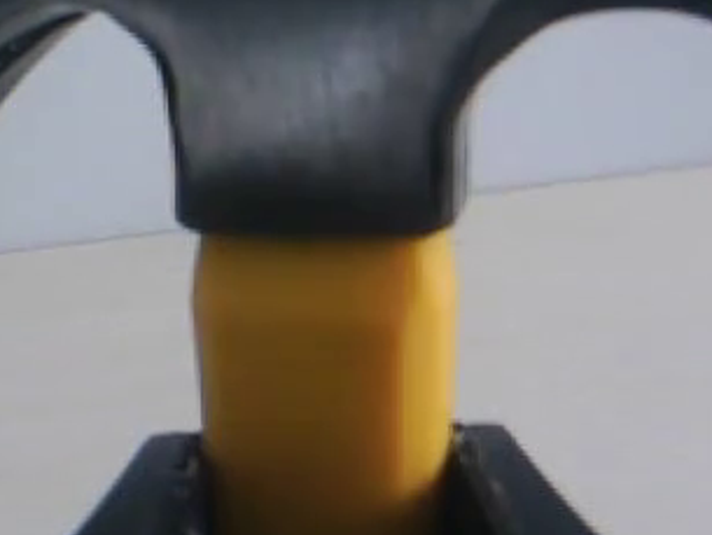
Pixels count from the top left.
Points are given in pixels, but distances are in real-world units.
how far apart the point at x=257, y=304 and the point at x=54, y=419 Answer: Approx. 15.8 inches
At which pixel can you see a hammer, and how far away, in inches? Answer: x=316, y=94, 3.6 inches
